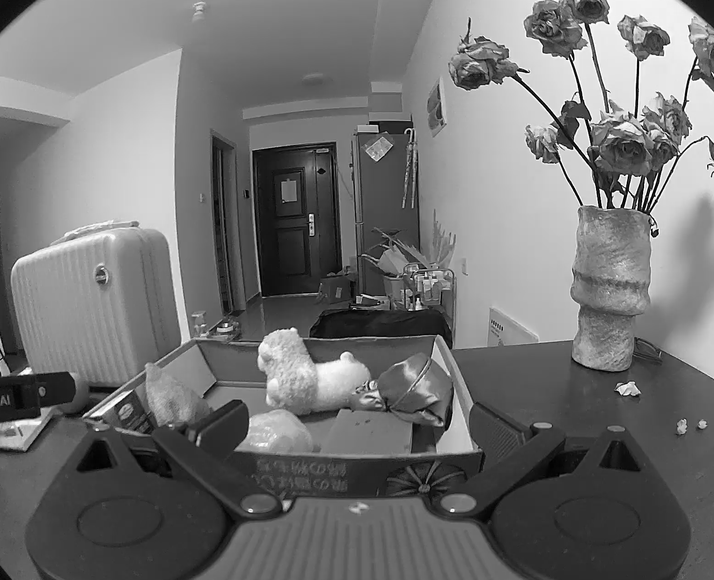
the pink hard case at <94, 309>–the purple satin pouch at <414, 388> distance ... 17.0 inches
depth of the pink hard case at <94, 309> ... 14.7 inches
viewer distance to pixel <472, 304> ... 65.4 inches
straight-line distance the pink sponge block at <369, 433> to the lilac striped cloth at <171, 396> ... 7.6 inches
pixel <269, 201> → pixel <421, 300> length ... 130.2 inches
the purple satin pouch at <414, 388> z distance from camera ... 10.7 inches
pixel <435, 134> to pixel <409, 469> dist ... 91.0 inches
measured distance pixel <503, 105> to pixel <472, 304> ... 38.5 inches
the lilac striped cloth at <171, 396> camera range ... 11.1 inches
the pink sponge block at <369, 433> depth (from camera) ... 10.6 inches
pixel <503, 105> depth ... 43.0 inches
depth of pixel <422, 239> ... 112.8 inches
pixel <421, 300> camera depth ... 75.6 inches
